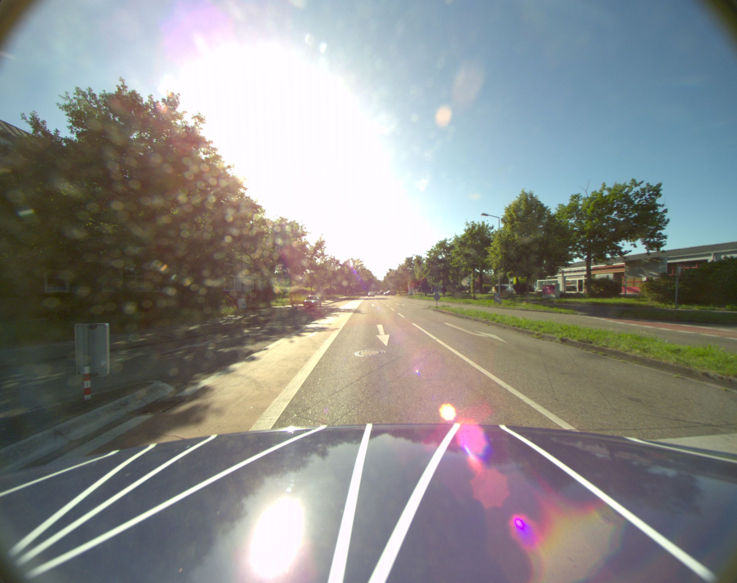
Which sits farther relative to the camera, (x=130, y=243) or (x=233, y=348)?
(x=130, y=243)

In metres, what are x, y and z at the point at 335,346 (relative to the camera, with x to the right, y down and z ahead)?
(-1.09, 1.67, 8.27)

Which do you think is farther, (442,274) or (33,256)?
(442,274)

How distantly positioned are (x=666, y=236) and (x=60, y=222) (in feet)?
126

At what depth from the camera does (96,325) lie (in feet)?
36.5

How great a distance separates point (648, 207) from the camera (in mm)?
21361

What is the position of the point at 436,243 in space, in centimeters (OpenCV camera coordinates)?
(1178, -898, 4584)

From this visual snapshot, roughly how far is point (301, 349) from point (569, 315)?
58.0 feet

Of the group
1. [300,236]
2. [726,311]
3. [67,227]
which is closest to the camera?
[67,227]

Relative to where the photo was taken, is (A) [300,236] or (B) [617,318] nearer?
(B) [617,318]

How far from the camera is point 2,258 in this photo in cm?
1097

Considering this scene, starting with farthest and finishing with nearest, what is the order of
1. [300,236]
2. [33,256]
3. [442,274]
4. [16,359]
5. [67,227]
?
[442,274]
[300,236]
[33,256]
[67,227]
[16,359]

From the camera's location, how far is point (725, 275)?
1621cm

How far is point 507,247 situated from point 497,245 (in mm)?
851

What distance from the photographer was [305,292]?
5435 centimetres

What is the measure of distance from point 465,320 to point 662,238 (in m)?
21.9

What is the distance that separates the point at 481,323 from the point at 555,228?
13852 mm

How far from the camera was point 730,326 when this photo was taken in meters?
11.7

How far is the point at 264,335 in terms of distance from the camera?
11411 millimetres

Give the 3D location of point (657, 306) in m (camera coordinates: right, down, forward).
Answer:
(19.92, 0.81, 17.92)

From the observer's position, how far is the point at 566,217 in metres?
23.4

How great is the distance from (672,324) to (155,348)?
73.3 feet

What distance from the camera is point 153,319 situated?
43.9 feet
